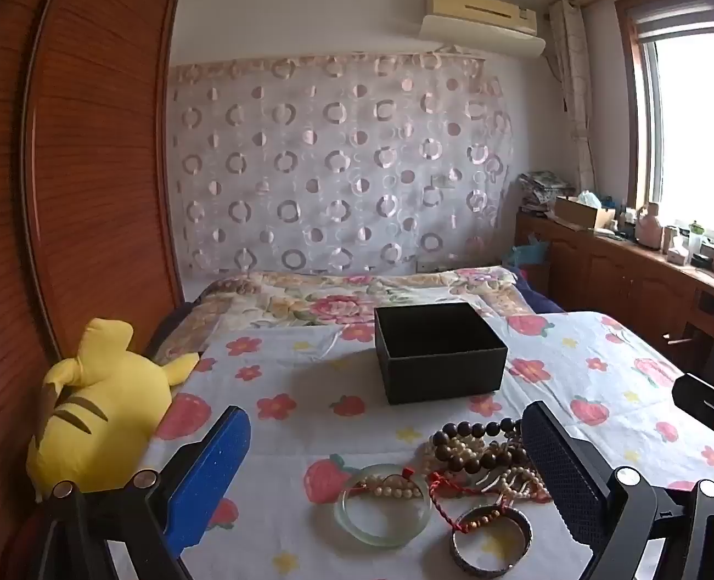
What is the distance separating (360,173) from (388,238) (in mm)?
467

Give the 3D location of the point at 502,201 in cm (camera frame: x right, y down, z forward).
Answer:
(101.0, -63.8, 217.0)

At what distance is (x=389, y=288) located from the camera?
1.425m

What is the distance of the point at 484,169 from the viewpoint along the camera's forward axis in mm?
2079

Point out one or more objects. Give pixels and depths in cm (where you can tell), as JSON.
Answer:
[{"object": "wooden wardrobe", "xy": [58, 158]}, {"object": "patterned metal bangle", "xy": [492, 542]}, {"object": "floral quilt", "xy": [354, 293], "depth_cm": 139.2}, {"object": "pale green jade bangle", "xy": [383, 507]}, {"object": "yellow plush toy", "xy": [96, 411]}, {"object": "red cord", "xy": [440, 506]}]

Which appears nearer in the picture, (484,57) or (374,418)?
(374,418)

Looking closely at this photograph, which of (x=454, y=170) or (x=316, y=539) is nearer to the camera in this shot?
(x=316, y=539)

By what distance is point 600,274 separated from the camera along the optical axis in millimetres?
1418

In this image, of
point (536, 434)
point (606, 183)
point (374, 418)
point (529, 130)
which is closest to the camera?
point (536, 434)

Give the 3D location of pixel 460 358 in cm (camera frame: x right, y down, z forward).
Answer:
(10.1, 6.6, 31.6)

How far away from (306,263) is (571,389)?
2.014 m

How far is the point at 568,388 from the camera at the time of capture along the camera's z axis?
326mm

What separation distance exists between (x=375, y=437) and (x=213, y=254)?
2.134m

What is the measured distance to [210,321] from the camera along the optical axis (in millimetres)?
1064

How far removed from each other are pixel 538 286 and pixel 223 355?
76.10 inches

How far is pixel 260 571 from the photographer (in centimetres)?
16.2

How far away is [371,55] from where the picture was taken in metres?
1.803

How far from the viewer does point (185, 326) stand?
1.037 meters
